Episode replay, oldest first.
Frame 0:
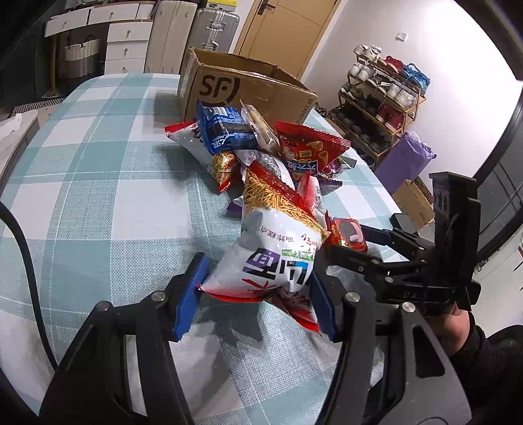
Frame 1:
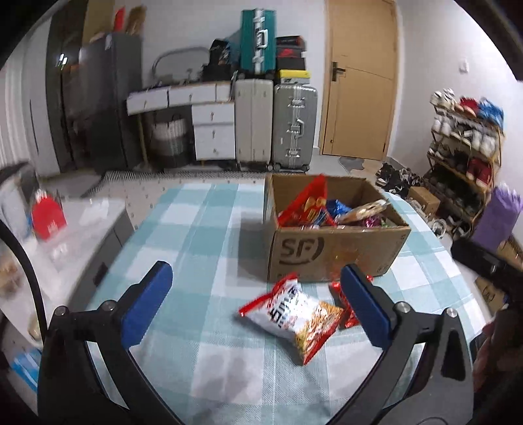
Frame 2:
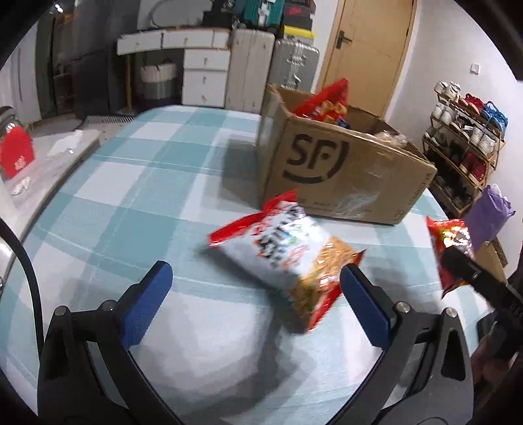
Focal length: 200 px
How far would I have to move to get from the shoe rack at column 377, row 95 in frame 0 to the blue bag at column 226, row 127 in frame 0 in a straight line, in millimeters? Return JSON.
{"result_mm": 2156}

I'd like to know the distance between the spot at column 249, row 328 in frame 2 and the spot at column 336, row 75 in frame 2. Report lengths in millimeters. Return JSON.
{"result_mm": 3033}

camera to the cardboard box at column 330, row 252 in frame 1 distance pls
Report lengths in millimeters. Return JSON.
{"result_mm": 294}

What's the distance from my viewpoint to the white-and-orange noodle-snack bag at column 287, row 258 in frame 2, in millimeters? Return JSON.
{"result_mm": 159}

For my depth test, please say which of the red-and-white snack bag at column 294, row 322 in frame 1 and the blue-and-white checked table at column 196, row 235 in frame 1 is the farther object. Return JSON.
{"result": "blue-and-white checked table"}

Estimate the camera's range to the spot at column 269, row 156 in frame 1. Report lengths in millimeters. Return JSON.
{"result_mm": 2111}

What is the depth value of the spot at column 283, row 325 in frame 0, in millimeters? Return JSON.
{"result_mm": 179}

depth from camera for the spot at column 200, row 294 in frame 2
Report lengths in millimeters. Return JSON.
{"result_mm": 167}

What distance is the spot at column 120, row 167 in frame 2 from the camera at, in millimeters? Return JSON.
{"result_mm": 273}

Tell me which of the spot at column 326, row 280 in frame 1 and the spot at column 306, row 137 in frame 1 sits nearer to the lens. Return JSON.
{"result": "spot at column 326, row 280 in frame 1"}

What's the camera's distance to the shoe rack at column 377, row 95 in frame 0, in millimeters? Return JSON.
{"result_mm": 1573}

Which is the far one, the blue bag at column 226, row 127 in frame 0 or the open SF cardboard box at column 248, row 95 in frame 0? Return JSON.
{"result": "open SF cardboard box"}

